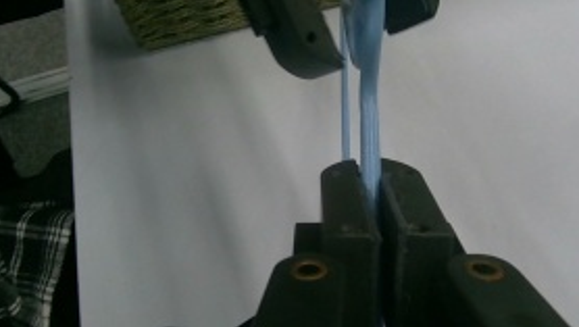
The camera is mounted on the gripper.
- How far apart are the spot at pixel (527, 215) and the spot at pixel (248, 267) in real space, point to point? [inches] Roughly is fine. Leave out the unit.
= 6
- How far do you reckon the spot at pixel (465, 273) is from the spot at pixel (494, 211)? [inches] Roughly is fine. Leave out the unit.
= 8
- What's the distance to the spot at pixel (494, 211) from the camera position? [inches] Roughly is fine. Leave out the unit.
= 10
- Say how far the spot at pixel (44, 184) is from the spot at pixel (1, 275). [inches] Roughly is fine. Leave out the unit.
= 4
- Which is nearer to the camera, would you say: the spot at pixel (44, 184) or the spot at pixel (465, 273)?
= spot at pixel (465, 273)
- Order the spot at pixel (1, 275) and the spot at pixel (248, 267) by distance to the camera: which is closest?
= spot at pixel (248, 267)
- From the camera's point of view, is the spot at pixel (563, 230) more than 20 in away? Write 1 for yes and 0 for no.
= 0
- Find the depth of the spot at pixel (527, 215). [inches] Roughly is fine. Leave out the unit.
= 10
